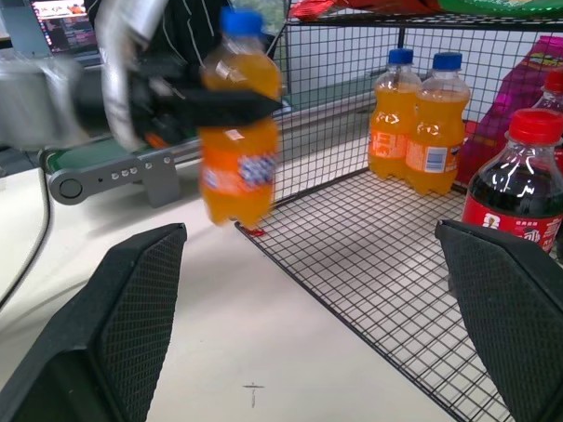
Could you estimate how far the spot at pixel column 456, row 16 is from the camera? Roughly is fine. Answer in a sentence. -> Judging by eye, the spot at pixel column 456, row 16 is 22 cm from the camera.
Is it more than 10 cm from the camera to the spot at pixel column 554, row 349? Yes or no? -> no
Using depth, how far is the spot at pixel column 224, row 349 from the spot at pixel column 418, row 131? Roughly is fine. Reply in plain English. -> Straight-line distance, the spot at pixel column 224, row 349 to the spot at pixel column 418, row 131: 32 cm.
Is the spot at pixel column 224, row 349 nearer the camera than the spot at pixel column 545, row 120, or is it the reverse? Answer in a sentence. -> Of the spot at pixel column 224, row 349 and the spot at pixel column 545, row 120, nearest the camera position is the spot at pixel column 545, row 120.
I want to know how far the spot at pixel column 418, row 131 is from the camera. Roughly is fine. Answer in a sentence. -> Relative to the camera, the spot at pixel column 418, row 131 sits at a depth of 42 cm.
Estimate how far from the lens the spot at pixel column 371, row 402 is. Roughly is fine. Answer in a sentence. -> Measured from the camera, the spot at pixel column 371, row 402 is 23 cm away.
